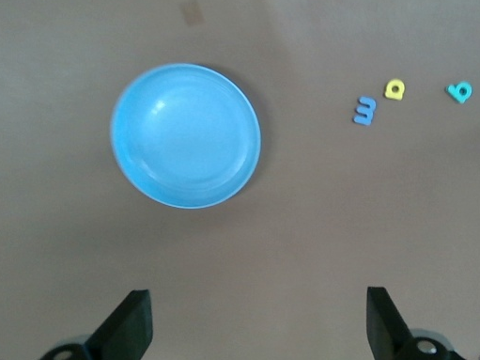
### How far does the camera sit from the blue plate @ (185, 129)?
Close to 50.4 centimetres.

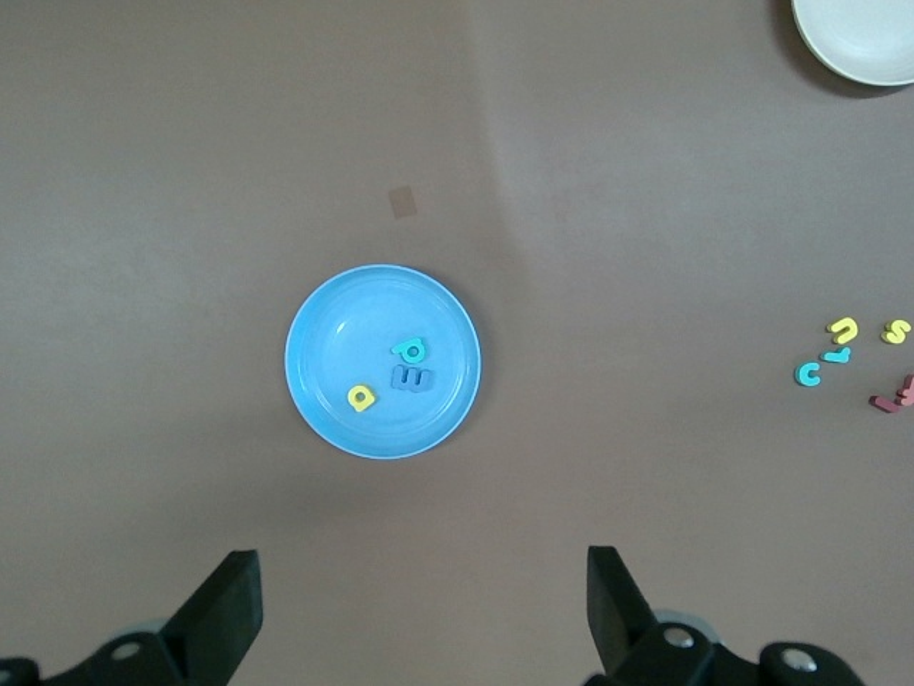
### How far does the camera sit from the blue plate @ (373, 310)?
Close to 57.0 centimetres.

